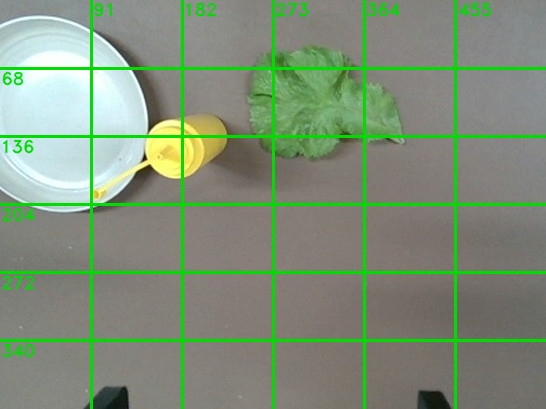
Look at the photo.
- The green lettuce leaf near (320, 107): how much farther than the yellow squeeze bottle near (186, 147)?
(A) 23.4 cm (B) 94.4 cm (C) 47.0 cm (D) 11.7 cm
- D
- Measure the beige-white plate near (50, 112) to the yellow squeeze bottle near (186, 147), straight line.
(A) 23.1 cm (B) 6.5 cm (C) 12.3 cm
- A
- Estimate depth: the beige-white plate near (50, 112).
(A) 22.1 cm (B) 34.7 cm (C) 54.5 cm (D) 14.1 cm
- C
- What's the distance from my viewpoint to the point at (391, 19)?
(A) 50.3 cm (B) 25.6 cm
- A
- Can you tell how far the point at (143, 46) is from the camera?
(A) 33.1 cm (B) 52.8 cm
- B
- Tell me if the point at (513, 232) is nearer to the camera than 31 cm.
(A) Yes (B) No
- B
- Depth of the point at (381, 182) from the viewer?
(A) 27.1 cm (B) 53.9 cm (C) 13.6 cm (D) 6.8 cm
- B
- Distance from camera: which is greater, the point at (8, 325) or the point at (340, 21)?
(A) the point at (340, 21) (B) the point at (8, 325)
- B
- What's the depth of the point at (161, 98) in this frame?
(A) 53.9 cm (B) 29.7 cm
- A
